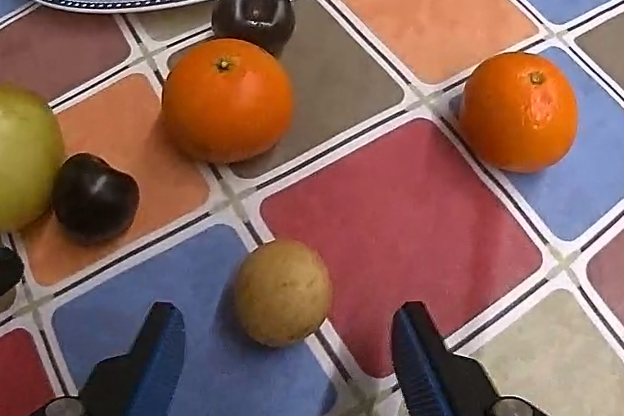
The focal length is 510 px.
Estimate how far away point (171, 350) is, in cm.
10.8
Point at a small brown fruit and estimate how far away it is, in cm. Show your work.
Position in the image: (282, 293)
Endpoints: (232, 309), (330, 276)
Span in pixels = √((330 - 232)² + (309 - 276)²) = 103 px
True span ≈ 2.7 cm
Distance from the camera = focal length × true span / span in pixels = 510 × 2.7 / 103 = 13.4 cm
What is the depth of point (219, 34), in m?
0.175
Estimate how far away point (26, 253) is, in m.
0.156
